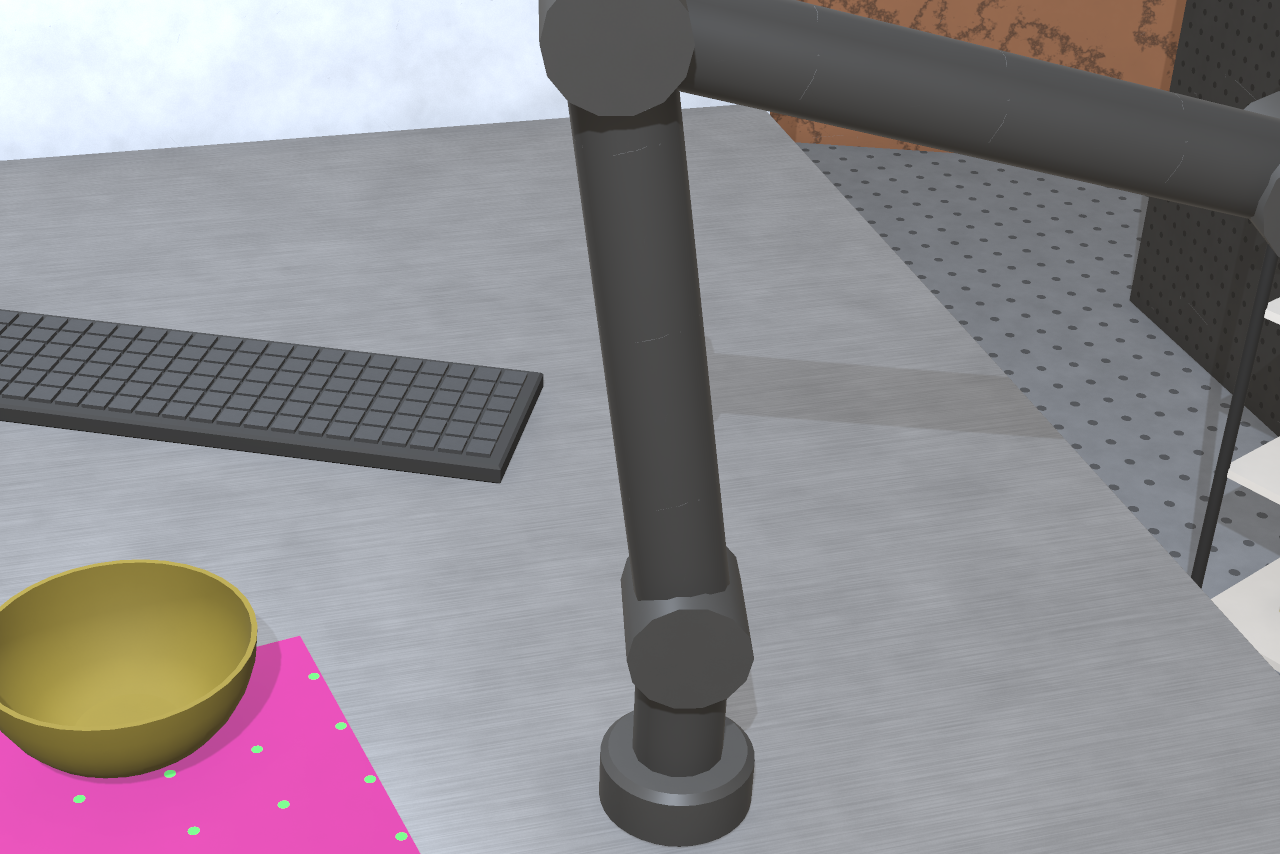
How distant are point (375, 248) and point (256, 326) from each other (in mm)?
156

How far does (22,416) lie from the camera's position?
1.268 meters

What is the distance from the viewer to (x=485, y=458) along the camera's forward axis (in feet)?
4.038

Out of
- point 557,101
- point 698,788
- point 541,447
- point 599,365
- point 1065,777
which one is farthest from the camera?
point 557,101

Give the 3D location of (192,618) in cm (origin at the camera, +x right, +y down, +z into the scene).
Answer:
(-24.6, 10.5, 103.6)

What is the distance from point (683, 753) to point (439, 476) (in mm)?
362

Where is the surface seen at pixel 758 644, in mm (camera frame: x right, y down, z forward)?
(69, 126, 1094)

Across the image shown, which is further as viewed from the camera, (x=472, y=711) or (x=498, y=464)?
(x=498, y=464)

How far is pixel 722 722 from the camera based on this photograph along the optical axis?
941 millimetres

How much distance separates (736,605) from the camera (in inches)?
35.33

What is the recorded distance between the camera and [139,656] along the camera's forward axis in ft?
3.406

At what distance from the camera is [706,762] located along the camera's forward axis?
94.3 cm

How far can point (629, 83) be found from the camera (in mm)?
741

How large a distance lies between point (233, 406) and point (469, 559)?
0.738ft

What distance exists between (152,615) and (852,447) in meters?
0.490

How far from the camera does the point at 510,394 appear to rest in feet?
4.254

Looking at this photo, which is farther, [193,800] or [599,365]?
[599,365]
